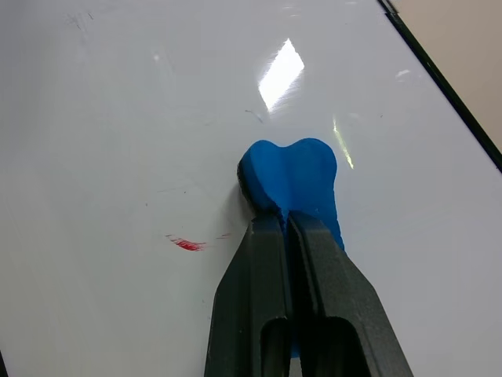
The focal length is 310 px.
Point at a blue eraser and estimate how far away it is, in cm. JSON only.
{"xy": [294, 184], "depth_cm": 10.8}
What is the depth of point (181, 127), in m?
0.128
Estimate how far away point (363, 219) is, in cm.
12.2
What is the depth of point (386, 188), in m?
0.126
